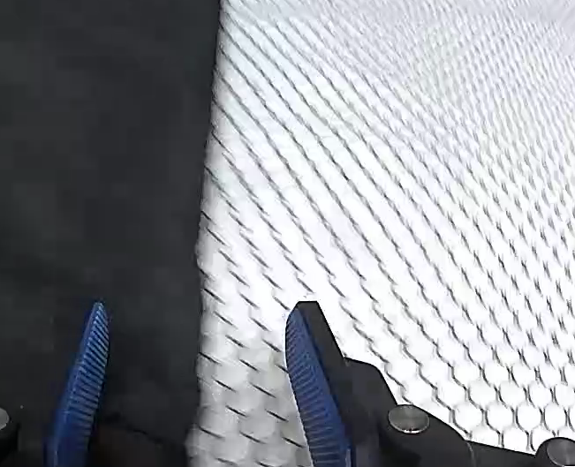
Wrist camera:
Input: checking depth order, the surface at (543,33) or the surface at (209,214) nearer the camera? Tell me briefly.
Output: That would be the surface at (209,214).
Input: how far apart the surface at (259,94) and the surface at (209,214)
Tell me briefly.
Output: approx 7.4 cm
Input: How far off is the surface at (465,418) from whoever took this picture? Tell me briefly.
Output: It's about 16.7 cm away.
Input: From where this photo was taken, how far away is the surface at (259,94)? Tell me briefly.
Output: About 24.0 cm from the camera.
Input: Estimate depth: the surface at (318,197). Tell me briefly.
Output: 20.8 cm or so.
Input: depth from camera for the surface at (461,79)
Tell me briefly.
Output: Looks like 28.3 cm.
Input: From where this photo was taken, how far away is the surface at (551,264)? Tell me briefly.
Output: Its depth is about 21.4 cm.
